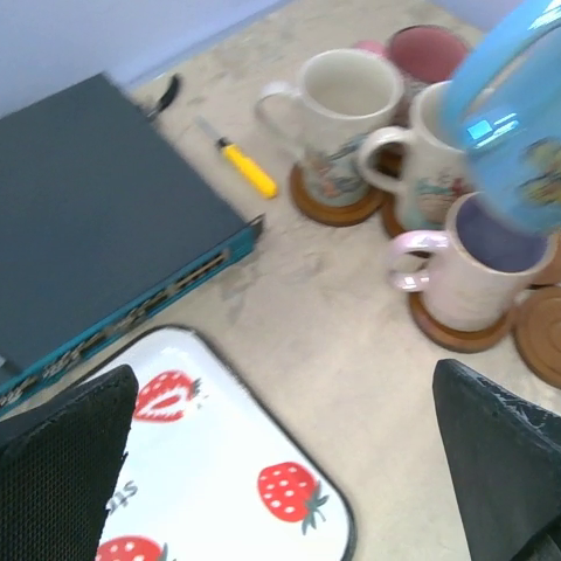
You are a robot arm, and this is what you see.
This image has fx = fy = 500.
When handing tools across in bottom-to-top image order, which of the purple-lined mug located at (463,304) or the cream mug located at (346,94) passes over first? the purple-lined mug
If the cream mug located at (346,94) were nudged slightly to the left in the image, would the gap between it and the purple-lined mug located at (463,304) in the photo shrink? no
